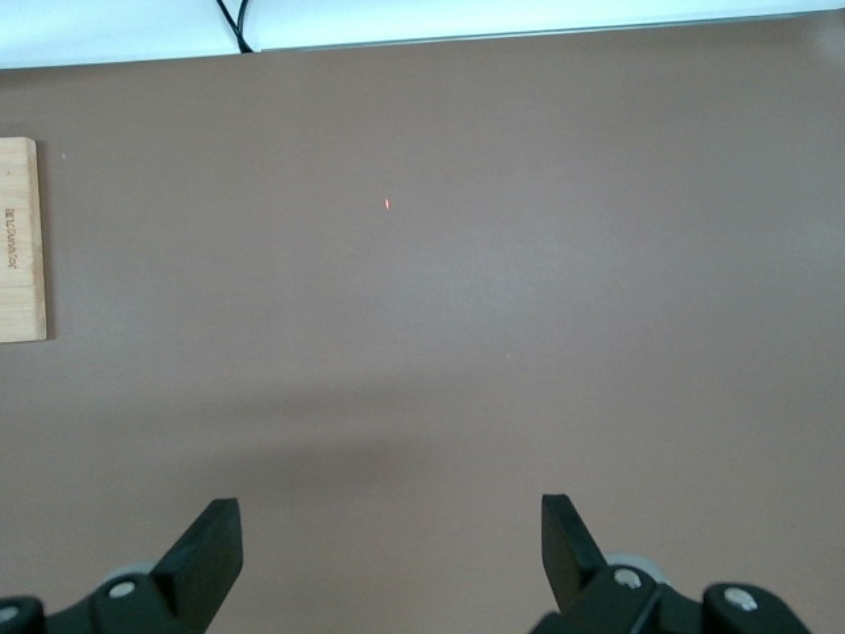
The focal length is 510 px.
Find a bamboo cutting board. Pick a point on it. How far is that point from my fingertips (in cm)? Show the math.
Where the fingertips would meet: at (392, 505), depth ≈ 16.4 cm
Bamboo cutting board: at (21, 267), depth ≈ 59.7 cm
Ahead = object depth - fingertip depth = 59.7 - 16.4 = 43.3 cm
Right of the fingertips ≈ -46.6 cm
Down from the fingertips ≈ -12.1 cm
Straight-line distance = √(ahead² + right² + down²) = √(43.3² + (-46.6)² + (-12.1)²) = 64.8 cm
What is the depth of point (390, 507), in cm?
61.1
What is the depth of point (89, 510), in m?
0.610
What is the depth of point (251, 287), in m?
0.612
